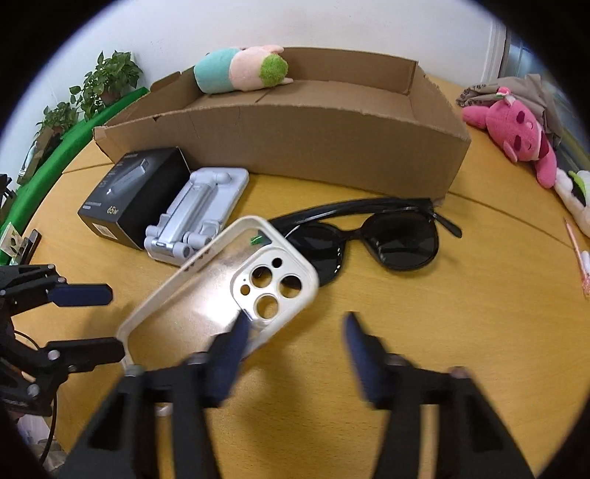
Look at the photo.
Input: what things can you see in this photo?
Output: there's an open cardboard box, some plush toys, a small black box, a folded grey stand-like gadget, a clear phone case, black sunglasses, a plant and black robot grippers.
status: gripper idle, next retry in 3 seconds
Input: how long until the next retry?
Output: the next retry is in 3 seconds.
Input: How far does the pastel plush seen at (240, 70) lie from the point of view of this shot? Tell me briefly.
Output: The pastel plush seen at (240, 70) lies at roughly 11.0 inches from the camera.
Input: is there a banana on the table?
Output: no, there's no banana on the table.
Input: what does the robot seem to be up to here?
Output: it seems to be handling a clear phone case with a pale rim, maybe to put it away in the cardboard box.
